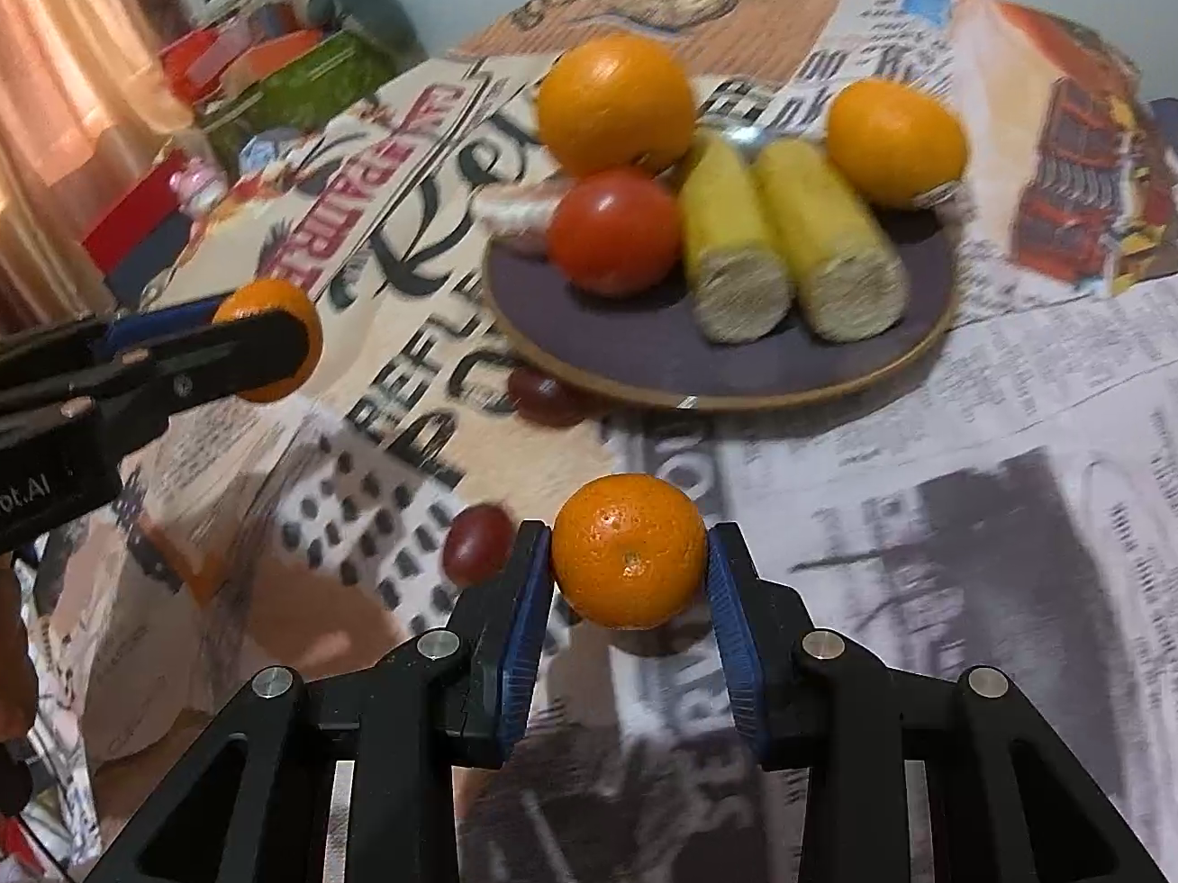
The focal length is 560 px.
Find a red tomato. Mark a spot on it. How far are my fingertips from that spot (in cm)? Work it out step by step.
Where the fingertips would meet: pixel (628, 559), depth ≈ 12.9 cm
Red tomato: pixel (612, 238), depth ≈ 18.5 cm
Forward = object depth - fingertip depth = 18.5 - 12.9 = 5.6 cm
Right of the fingertips ≈ -0.5 cm
Down from the fingertips ≈ -9.4 cm
Straight-line distance = √(forward² + right² + down²) = √(5.6² + (-0.5)² + (-9.4)²) = 11.0 cm
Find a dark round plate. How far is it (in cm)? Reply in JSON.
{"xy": [642, 351], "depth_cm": 18.8}
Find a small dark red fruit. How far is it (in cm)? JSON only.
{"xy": [483, 534], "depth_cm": 15.0}
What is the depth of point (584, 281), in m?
0.198
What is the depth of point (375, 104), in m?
0.375
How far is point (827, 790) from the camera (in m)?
0.050
